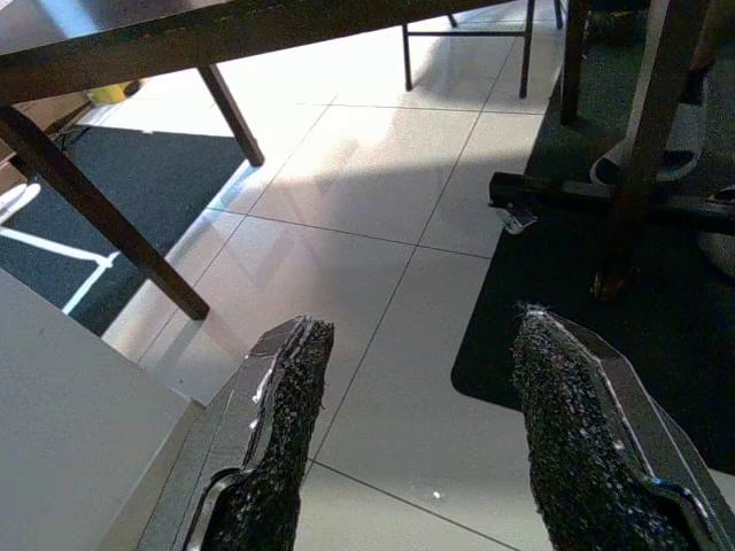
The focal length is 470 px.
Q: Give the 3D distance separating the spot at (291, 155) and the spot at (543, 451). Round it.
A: Roughly 139 cm.
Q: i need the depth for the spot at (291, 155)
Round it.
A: Roughly 139 cm.
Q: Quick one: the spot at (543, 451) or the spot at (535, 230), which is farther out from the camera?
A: The spot at (535, 230).
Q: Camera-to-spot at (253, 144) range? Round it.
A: Roughly 135 cm.
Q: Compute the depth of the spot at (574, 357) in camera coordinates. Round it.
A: Roughly 8 cm.
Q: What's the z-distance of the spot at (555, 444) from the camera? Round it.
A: Roughly 8 cm.
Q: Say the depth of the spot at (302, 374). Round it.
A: Roughly 9 cm.
